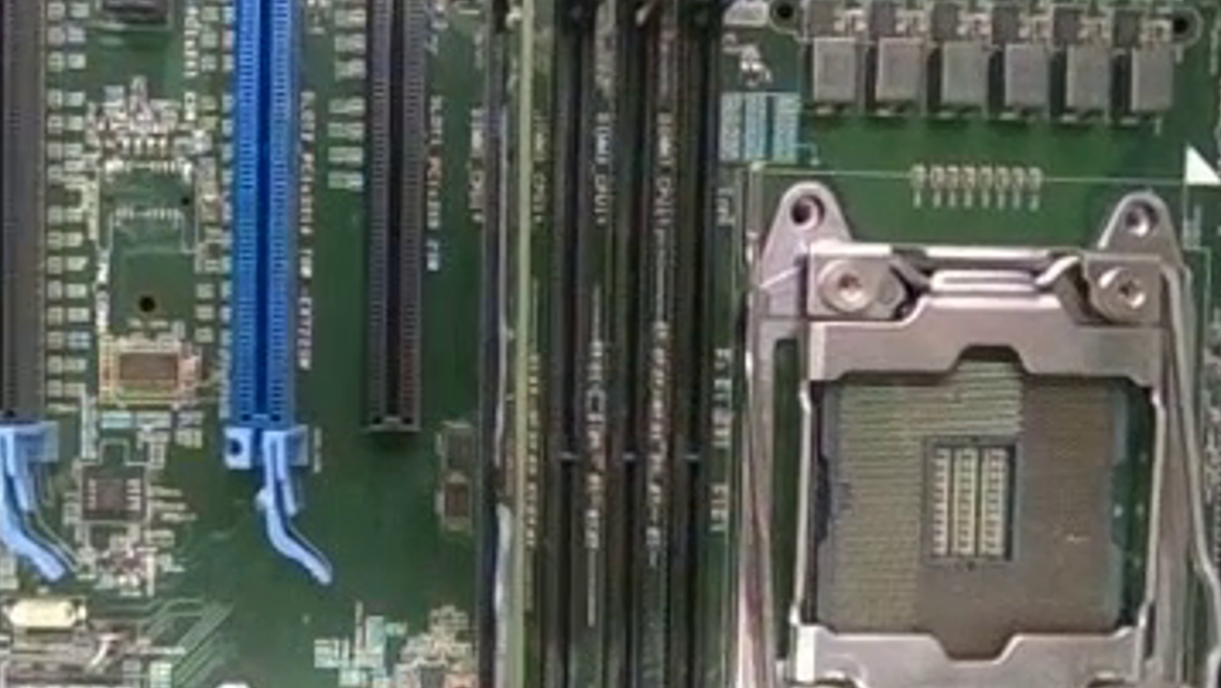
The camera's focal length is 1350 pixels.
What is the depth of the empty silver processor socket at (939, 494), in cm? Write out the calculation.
Actual size: about 7.9 cm
Opposite edges: (737, 494), (1202, 494)
Size in pixels = 1202 - 737 = 465 px
Depth = focal length * actual size / size in pixels = 1350 * 7.9 / 465 = 22.9 cm
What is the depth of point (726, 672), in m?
0.223
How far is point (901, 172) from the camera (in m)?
0.220
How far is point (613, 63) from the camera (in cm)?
21.6
